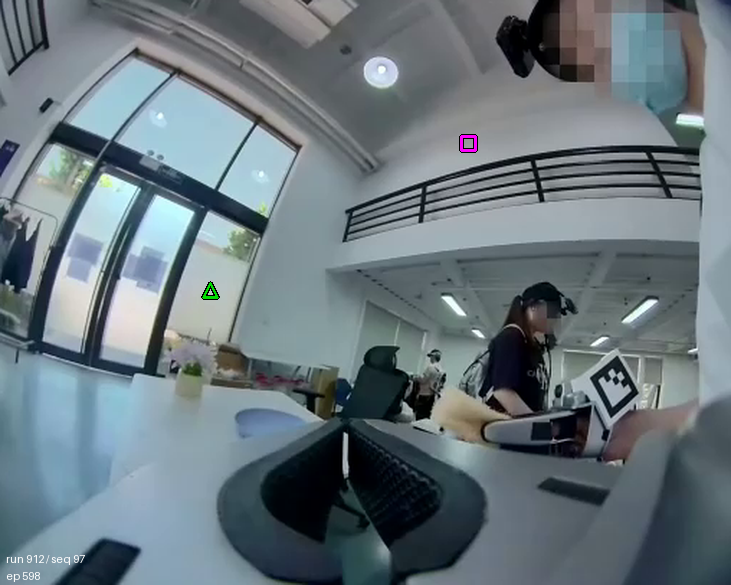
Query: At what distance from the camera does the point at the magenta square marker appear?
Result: 2.97 m
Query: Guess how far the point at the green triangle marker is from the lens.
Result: 2.55 m
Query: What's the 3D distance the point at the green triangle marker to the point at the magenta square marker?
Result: 4.40 m
